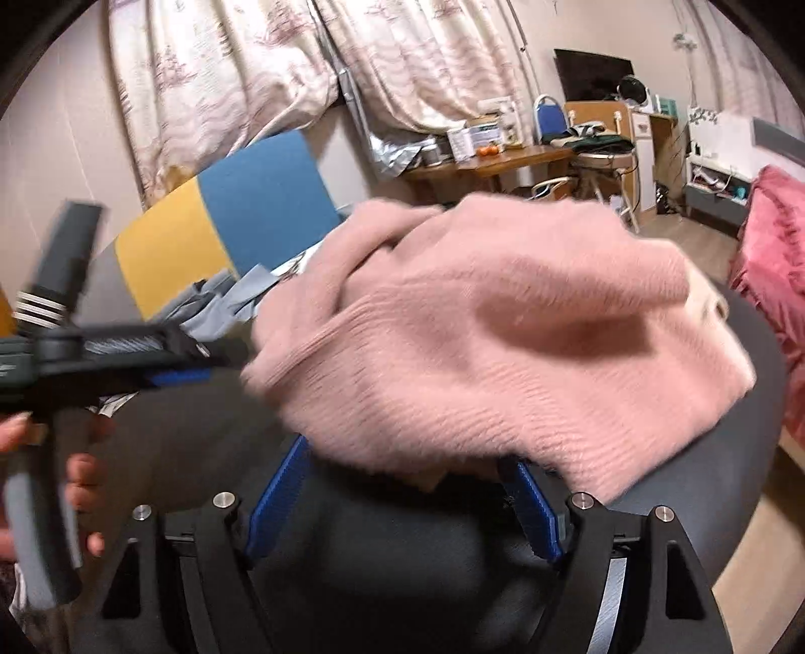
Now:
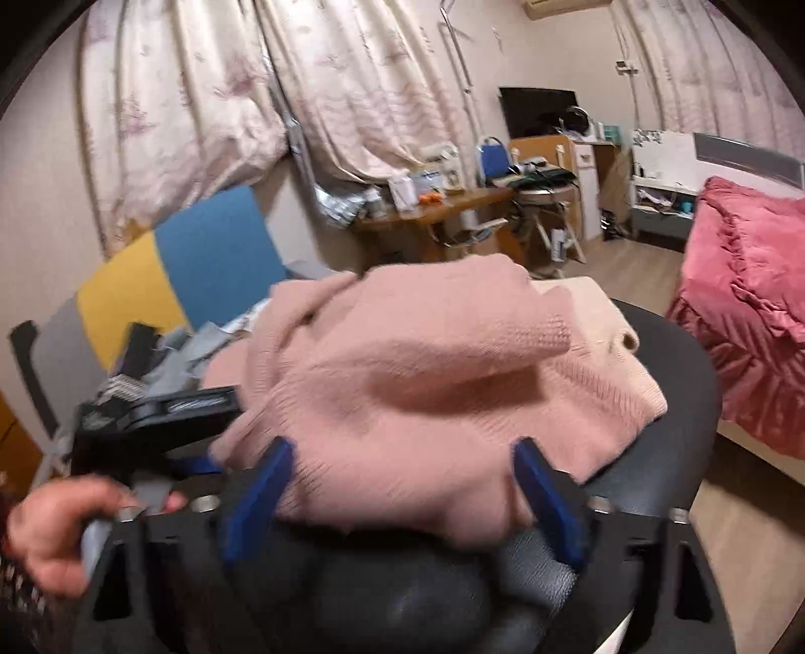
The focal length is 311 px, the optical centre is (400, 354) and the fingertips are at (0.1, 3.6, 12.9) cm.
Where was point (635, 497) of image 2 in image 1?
[720, 474]
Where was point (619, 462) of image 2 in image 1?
[711, 433]
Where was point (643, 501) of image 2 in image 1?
[726, 480]
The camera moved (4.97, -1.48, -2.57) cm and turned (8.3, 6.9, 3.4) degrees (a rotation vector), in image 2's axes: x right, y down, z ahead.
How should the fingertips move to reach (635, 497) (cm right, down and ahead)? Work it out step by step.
Match in image 1: (720, 474)
Lens distortion: too large to triangulate
Estimated depth ≈ 14.5 cm
Right of the camera ≈ 15.5 cm
Down from the camera ≈ 9.5 cm
From the fingertips = (right, down, depth) − fingertips = (15.5, 9.5, 14.5) − (0.1, 3.6, 12.9) = (15.4, 5.9, 1.6) cm
Would the fingertips close on that exact spot? no
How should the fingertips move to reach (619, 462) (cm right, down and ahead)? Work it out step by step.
Match in image 1: (711, 433)
Lens distortion: too large to triangulate
Estimated depth ≈ 16.9 cm
Right of the camera ≈ 15.4 cm
Down from the camera ≈ 7.6 cm
From the fingertips = (right, down, depth) − fingertips = (15.4, 7.6, 16.9) − (0.1, 3.6, 12.9) = (15.3, 4.0, 4.0) cm
Would the fingertips close on that exact spot? no
